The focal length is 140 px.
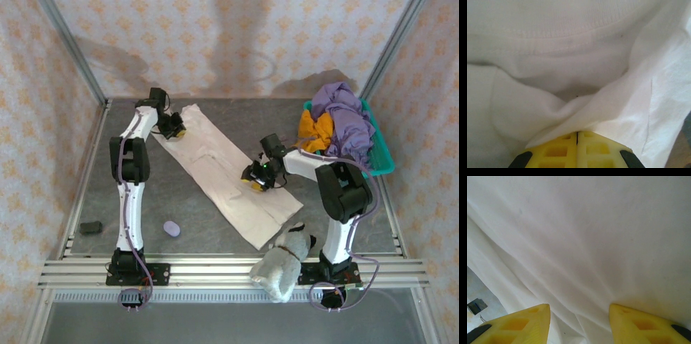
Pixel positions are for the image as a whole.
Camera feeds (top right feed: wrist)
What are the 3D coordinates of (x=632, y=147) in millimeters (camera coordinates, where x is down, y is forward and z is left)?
(69, 149, -61)

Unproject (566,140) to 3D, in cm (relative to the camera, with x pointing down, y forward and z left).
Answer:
(3.0, 7.3, 0.6)

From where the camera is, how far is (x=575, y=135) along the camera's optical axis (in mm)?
79

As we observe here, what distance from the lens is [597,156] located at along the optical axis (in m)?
0.06

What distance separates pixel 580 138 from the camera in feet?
0.25

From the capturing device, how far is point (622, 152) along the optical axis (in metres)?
0.06

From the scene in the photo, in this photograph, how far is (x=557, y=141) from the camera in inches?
2.86

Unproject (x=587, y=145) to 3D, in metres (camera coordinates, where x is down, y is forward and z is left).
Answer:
(0.031, 0.069, -0.005)

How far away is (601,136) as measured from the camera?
7.8 cm

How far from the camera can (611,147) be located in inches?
2.60

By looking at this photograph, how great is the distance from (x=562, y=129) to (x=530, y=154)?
0.03 m

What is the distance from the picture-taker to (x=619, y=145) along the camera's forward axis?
0.221 feet

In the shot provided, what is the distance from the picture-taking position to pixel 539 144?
7.0cm
